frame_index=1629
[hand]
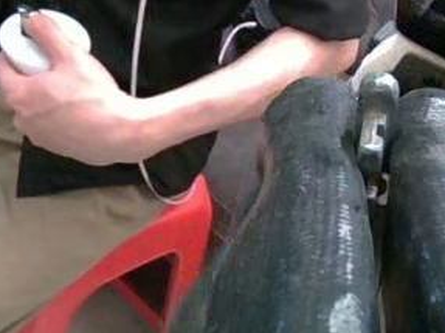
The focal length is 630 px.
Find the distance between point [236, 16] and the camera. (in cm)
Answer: 61.1
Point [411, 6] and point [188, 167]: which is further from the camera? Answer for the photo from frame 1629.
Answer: point [188, 167]
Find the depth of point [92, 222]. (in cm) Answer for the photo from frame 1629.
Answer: 63.9
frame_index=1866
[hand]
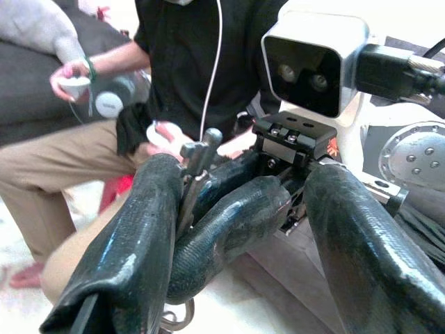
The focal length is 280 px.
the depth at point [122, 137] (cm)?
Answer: 70.2
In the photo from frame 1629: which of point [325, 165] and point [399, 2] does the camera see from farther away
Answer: point [399, 2]
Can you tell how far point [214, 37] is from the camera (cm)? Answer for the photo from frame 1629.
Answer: 61.1
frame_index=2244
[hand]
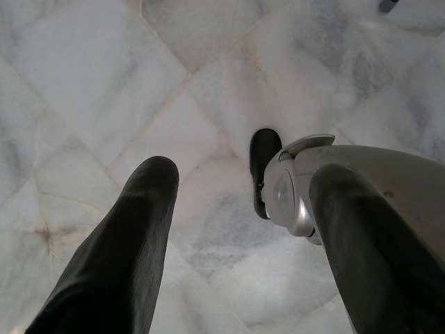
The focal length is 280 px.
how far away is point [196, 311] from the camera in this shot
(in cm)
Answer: 65.4
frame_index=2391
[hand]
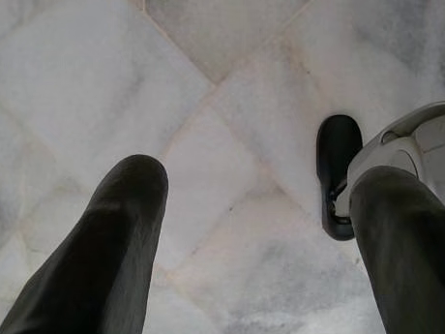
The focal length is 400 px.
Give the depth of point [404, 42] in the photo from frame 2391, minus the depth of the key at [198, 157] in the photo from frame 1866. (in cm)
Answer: 46.8
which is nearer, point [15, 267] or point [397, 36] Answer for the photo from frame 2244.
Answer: point [397, 36]
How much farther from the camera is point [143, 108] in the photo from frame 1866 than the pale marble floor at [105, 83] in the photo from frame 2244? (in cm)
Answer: 13.2
